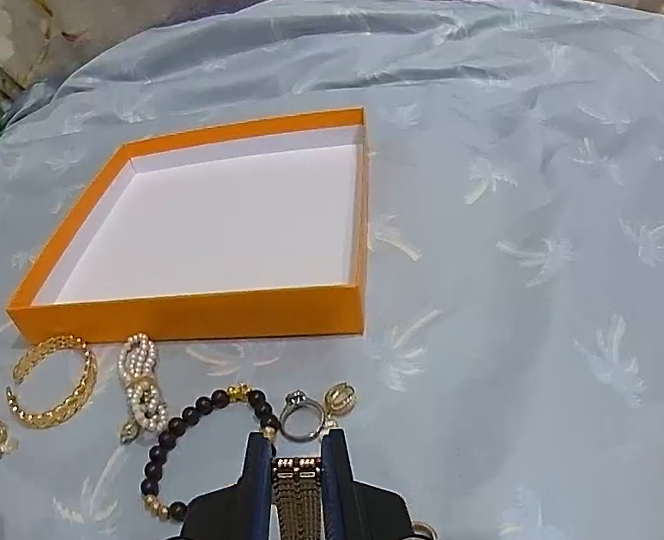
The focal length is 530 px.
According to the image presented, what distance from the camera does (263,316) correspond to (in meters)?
0.256

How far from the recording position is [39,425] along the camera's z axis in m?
0.238

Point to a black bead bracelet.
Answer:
(200, 443)

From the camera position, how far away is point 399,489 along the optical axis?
19.3 cm

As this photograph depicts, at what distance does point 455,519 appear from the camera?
0.179 meters

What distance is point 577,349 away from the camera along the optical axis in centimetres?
23.1

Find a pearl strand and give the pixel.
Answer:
(144, 396)

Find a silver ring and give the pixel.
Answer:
(300, 419)

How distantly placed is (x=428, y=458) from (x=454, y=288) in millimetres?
102

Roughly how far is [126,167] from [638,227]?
393 millimetres

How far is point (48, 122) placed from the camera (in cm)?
55.9

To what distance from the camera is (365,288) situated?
279 mm

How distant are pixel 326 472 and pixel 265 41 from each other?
52.5 cm

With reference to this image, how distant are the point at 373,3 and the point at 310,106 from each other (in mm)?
153

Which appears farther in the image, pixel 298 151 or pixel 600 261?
pixel 298 151

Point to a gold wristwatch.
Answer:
(298, 503)

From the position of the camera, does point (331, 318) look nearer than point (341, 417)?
No

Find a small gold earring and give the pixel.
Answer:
(341, 400)

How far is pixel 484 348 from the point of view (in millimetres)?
241

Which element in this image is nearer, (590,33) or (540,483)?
(540,483)

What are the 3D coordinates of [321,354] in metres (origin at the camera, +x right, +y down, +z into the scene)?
(-0.005, 0.041, 0.253)

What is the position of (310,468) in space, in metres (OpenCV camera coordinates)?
(-0.005, 0.047, 0.119)

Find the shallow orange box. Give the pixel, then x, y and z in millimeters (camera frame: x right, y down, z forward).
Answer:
[200,318], at (-66, 24, 260)
